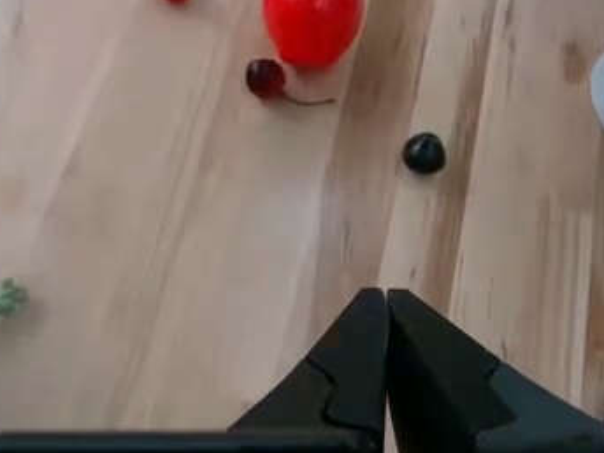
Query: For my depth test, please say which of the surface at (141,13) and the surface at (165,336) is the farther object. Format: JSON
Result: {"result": "surface at (141,13)"}
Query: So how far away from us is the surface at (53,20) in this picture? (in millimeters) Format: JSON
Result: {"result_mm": 332}
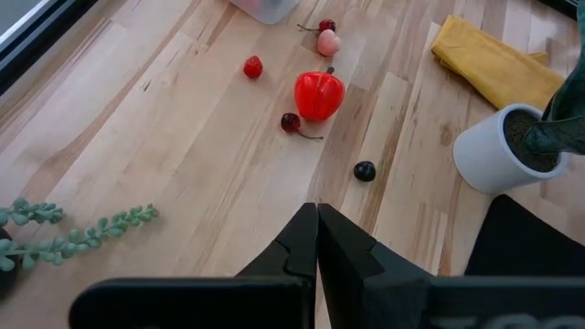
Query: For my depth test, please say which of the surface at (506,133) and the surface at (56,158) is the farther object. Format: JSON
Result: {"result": "surface at (506,133)"}
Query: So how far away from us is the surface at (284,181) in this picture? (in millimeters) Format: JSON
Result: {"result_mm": 331}
